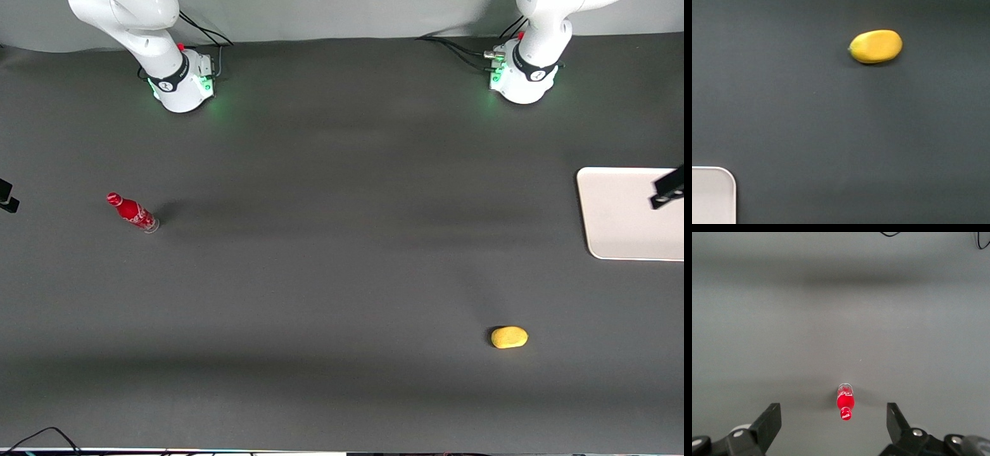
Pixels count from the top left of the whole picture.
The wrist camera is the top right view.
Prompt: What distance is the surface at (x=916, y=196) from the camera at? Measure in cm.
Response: 59.6

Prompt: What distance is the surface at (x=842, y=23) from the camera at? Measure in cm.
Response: 57.4

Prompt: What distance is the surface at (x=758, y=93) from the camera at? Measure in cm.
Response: 55.1

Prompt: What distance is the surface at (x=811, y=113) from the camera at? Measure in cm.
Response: 56.6

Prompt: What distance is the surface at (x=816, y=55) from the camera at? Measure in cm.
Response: 56.8

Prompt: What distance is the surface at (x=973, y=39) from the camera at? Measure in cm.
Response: 61.0

